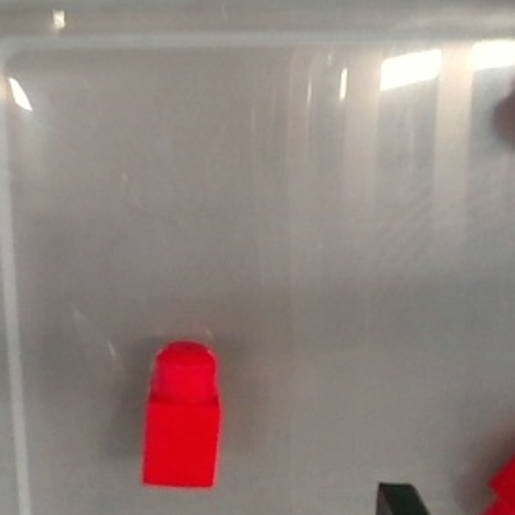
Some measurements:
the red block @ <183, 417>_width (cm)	3.1
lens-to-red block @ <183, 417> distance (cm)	30.2
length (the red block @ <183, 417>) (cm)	6.1
